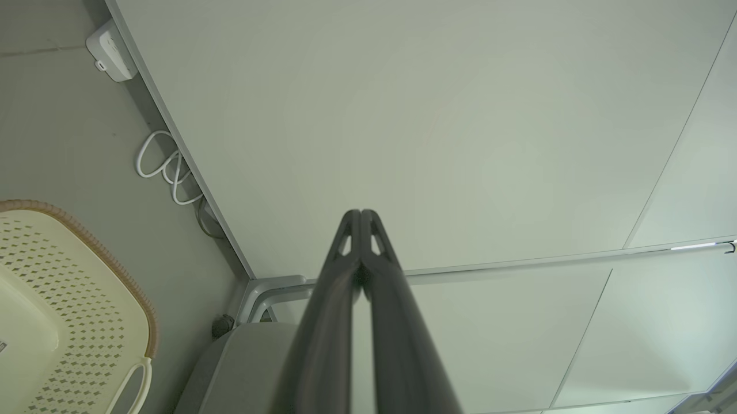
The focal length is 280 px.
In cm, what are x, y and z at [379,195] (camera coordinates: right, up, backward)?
(3.5, 0.6, -73.0)

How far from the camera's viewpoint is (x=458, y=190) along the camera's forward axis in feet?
2.359

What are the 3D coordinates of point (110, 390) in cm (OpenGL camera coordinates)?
(-35.1, -26.7, -36.3)

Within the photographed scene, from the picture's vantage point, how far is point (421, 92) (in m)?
0.585

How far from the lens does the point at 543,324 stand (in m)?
1.025

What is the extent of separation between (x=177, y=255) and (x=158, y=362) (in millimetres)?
240

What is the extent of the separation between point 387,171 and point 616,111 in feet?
1.711

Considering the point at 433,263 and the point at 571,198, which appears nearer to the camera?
the point at 571,198

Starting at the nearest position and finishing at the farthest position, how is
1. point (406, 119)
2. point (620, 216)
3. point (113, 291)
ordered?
point (113, 291)
point (406, 119)
point (620, 216)

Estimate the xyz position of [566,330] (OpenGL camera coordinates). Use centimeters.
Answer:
(77.1, -51.5, -104.9)

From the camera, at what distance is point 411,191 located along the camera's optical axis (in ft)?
2.375

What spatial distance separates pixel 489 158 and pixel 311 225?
494mm

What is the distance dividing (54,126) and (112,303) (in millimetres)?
316

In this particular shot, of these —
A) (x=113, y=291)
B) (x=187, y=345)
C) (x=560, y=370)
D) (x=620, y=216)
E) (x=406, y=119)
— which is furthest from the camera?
(x=560, y=370)

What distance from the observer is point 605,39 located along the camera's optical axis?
519 millimetres

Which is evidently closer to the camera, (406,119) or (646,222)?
(406,119)

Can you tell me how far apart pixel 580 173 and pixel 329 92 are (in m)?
0.640

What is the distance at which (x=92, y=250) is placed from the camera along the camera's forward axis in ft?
1.149

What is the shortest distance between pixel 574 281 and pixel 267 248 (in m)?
0.978

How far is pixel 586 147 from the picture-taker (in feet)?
2.125

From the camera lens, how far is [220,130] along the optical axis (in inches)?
24.89

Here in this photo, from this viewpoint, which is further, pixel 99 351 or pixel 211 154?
pixel 211 154

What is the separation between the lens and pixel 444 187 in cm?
71.5
